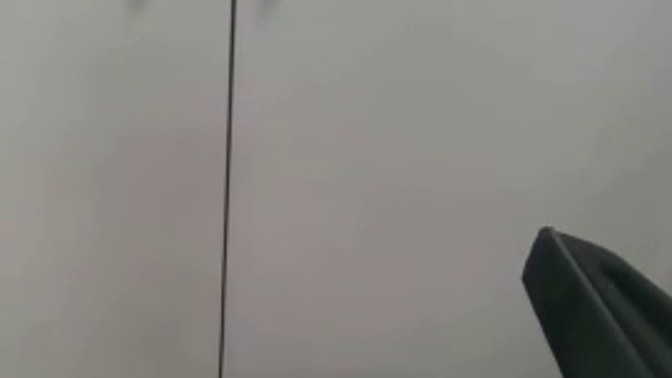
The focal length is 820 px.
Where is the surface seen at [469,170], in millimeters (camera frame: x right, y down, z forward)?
(94, -12, 636)

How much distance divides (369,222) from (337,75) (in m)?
0.134

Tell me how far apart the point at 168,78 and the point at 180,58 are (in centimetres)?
1.7

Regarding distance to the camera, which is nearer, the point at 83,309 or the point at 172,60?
the point at 172,60

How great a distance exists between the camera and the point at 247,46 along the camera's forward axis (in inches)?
21.64

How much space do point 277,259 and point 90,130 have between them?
0.189 metres

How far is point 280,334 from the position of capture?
72.4 centimetres

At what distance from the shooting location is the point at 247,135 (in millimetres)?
593

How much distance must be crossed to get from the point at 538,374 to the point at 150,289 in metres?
0.373

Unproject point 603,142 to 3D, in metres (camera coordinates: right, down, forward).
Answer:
(0.185, -0.030, 0.635)

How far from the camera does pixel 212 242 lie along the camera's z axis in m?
0.650

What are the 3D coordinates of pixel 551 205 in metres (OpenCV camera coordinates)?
(0.159, 0.015, 0.665)

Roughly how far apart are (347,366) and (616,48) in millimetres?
351

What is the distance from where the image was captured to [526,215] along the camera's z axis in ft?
2.193

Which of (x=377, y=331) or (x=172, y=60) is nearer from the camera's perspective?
(x=172, y=60)

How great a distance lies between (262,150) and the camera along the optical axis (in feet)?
1.975

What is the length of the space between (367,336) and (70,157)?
312mm

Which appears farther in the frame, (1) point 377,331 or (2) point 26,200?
(1) point 377,331

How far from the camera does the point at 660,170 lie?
0.656 m

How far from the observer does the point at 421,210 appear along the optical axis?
654 millimetres

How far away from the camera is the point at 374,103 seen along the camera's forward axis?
58.9 centimetres
